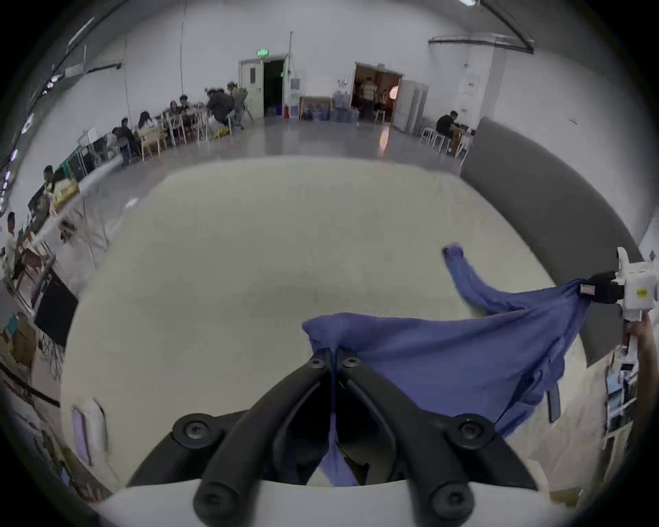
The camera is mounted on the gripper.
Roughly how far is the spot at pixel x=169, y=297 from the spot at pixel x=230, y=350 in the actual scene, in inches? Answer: I get 13.6 inches.
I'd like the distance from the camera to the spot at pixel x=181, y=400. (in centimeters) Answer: That's 27.9 centimeters.
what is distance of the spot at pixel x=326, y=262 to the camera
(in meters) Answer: About 0.601 meters.
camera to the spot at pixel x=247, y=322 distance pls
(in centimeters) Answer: 44.5 centimeters.
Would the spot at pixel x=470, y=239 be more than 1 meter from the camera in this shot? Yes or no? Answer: No.
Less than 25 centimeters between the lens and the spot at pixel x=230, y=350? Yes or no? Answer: No.
